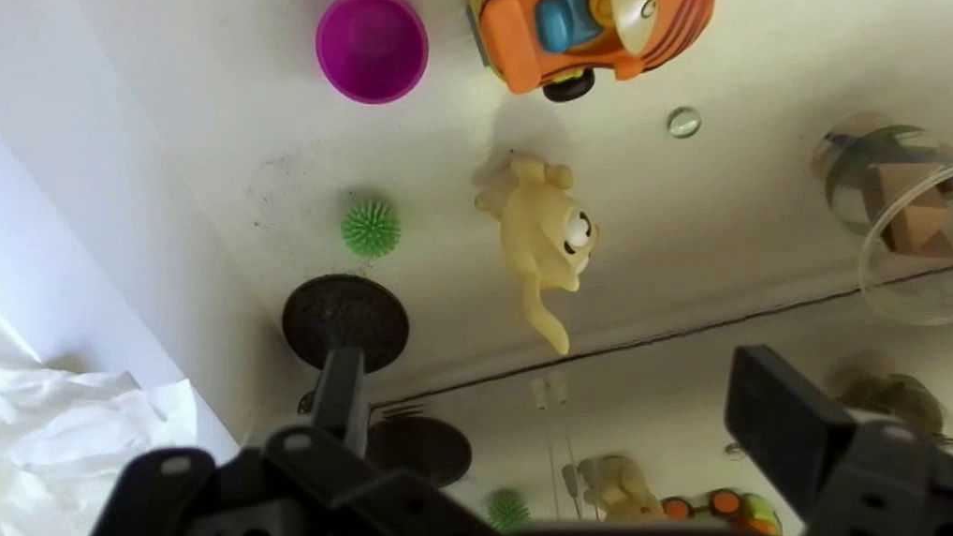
how far away is the orange toy car @ <600, 4> from the camera in this shot
Use centimeters. Round it. Leave out the unit.

30

Let me know the depth of the green spiky ball @ <372, 224>. Use centimeters. Round it. Leave out the unit.

43

From this photo, how wide is the green spiky ball @ <372, 224>, in centimeters? Round it. Leave out the unit.

4

